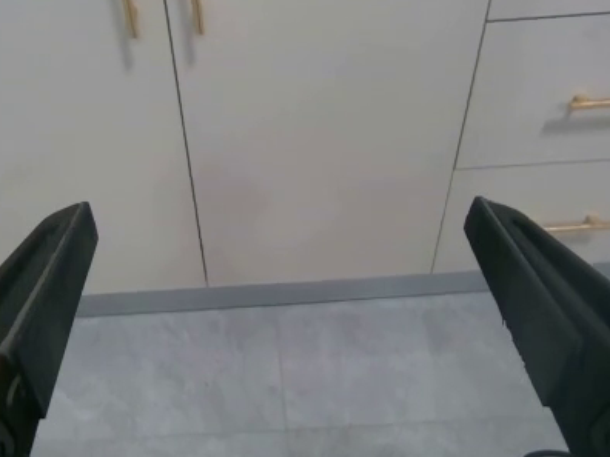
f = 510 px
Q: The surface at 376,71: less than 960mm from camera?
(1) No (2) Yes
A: (2)
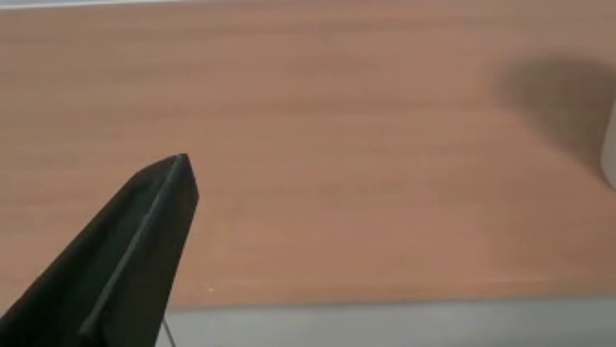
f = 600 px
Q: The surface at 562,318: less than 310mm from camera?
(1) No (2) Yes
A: (1)
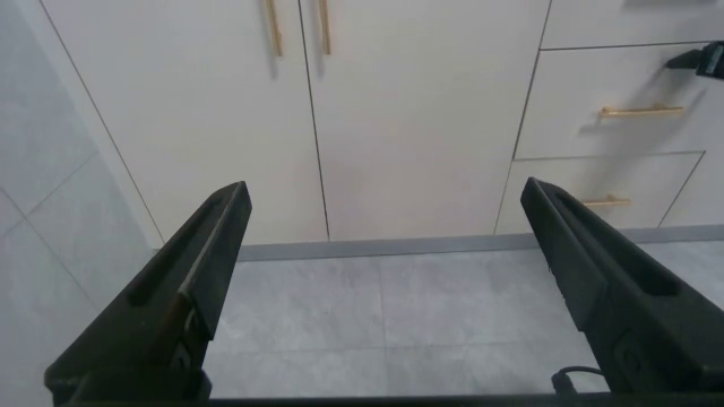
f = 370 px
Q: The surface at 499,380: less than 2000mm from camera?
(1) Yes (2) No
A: (1)
